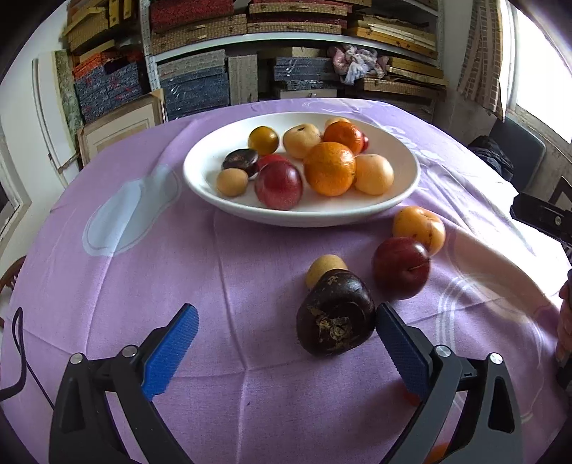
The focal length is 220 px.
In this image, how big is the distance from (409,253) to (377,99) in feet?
4.645

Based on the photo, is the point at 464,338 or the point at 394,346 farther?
the point at 464,338

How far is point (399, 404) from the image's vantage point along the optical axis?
0.291 feet

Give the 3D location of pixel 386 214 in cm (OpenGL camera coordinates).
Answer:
(9.1, 2.6, -18.6)

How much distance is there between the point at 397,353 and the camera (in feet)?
0.263

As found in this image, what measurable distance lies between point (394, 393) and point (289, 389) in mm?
61

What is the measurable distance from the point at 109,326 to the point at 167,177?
0.197 m

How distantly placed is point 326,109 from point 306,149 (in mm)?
337

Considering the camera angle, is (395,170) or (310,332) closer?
(310,332)

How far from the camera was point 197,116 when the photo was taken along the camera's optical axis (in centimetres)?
48.4

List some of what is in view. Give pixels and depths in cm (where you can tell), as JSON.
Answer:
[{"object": "orange-yellow fruit", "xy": [419, 228], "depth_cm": 13.3}, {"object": "white plate", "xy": [404, 178], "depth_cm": 19.1}, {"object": "small tan fruit", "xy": [323, 269]}, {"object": "purple cloth", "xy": [150, 285], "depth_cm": 14.8}, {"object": "dark mangosteen-like fruit", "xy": [336, 323], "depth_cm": 10.1}, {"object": "red plum", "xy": [401, 272], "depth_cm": 11.5}]

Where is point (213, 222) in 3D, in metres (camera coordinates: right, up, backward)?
(-0.067, 0.018, -0.191)

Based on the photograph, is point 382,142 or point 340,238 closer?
point 340,238

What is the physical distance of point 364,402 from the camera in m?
0.093

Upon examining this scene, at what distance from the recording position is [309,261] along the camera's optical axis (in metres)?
0.160

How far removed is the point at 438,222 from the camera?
5.32 inches

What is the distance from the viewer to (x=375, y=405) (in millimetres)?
91

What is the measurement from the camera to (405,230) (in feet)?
0.458
